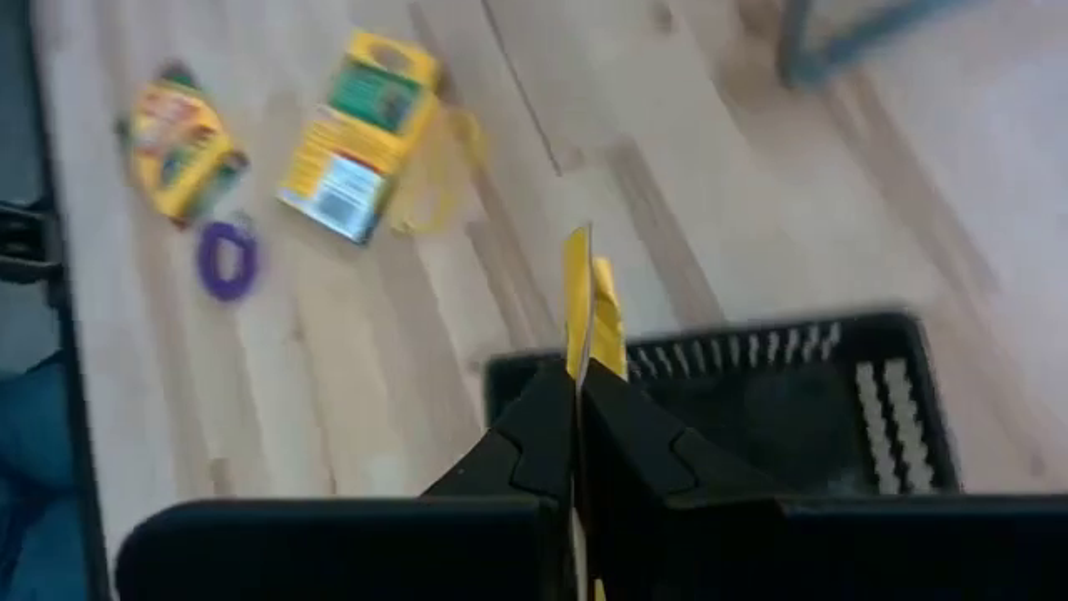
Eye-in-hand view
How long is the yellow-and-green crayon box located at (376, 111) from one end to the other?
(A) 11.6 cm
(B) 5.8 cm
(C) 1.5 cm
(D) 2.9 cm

A

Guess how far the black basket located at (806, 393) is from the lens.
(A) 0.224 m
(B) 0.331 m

A

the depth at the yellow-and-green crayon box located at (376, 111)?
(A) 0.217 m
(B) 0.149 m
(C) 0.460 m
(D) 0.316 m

D

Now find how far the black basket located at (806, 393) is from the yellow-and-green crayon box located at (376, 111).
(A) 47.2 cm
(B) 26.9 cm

B

